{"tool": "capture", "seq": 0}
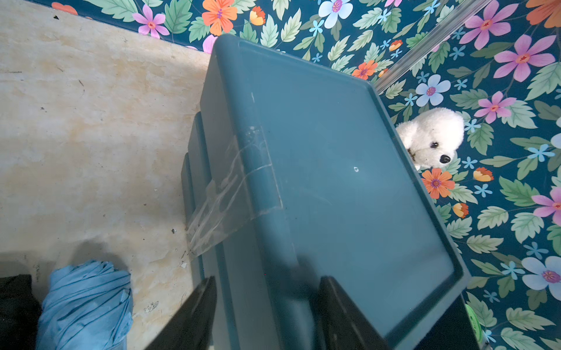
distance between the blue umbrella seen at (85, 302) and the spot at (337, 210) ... 0.231m
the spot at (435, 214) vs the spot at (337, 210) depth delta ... 0.048m
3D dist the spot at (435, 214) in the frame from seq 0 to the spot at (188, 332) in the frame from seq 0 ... 0.208m
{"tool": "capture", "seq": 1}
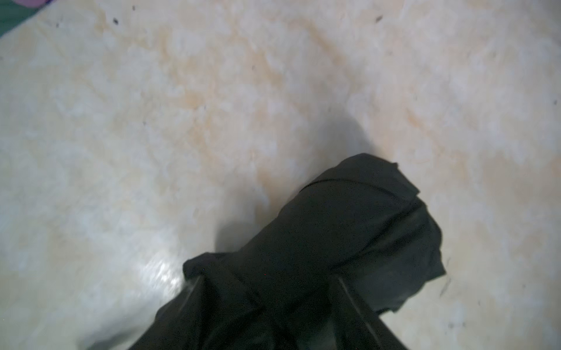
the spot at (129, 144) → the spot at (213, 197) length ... 0.065m
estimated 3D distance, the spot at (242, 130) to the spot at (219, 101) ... 0.025m
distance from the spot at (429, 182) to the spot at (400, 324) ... 0.099m
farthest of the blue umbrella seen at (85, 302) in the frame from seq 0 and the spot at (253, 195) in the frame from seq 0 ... the blue umbrella seen at (85, 302) in the frame from seq 0
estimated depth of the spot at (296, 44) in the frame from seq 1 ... 0.146m
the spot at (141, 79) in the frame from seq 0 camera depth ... 0.345m
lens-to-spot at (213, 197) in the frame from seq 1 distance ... 0.132m
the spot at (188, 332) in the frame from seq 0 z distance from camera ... 0.066m
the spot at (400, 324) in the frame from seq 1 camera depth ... 0.138m
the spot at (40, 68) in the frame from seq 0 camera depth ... 0.276m
